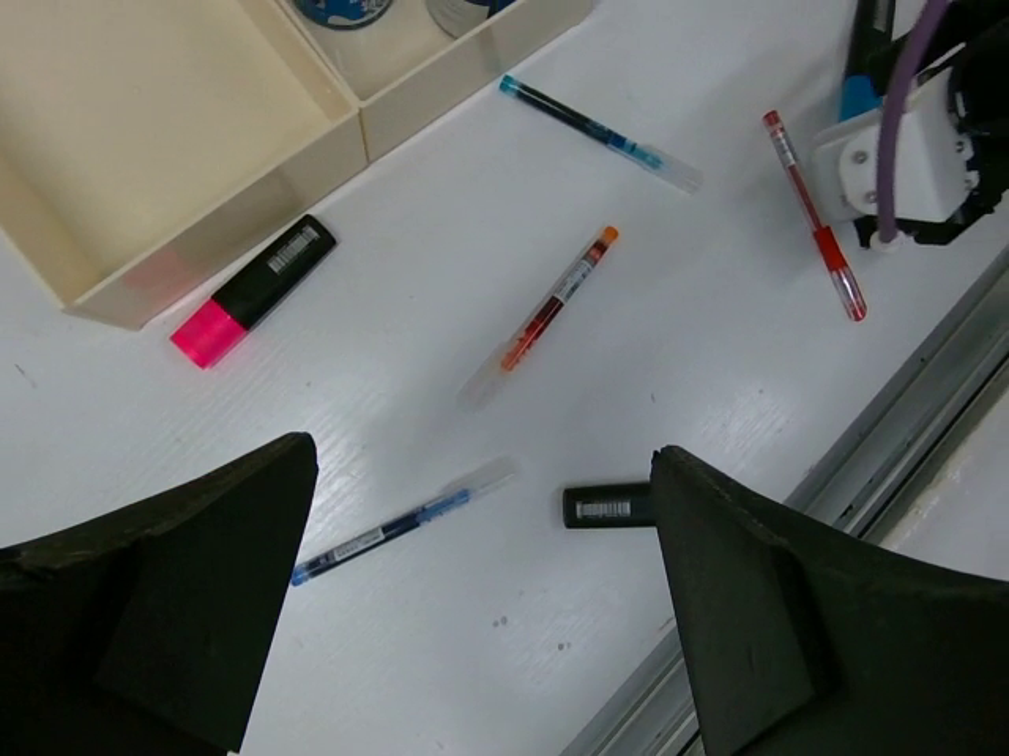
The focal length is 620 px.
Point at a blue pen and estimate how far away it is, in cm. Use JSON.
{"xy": [647, 156], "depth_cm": 39.1}
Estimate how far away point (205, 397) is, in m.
0.35
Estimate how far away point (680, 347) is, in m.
0.39
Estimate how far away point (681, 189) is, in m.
0.40
